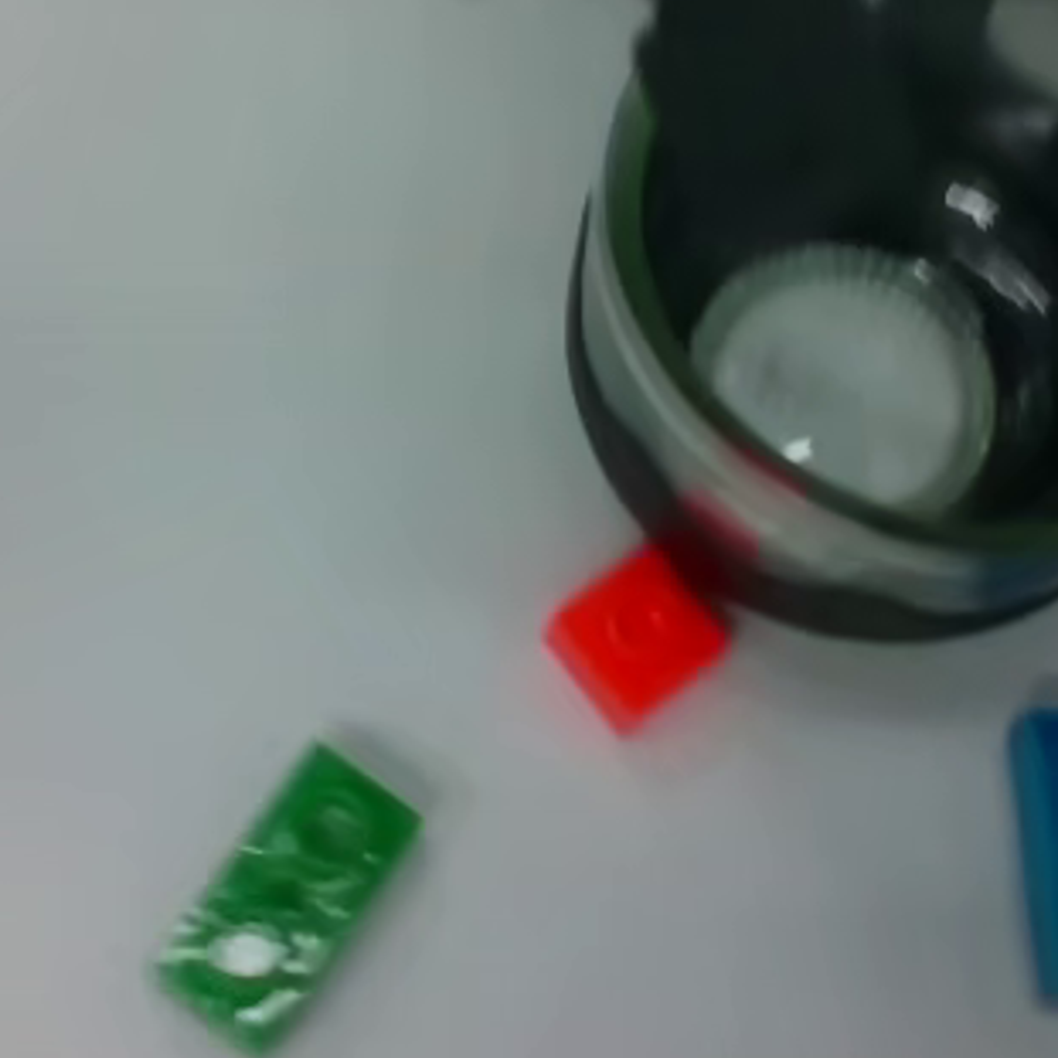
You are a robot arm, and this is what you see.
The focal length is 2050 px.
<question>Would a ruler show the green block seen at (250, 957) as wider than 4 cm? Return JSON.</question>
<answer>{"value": false}</answer>
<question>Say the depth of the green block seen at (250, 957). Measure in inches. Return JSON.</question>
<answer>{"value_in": 9.2}</answer>
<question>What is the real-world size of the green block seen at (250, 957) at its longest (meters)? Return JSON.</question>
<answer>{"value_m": 0.032}</answer>
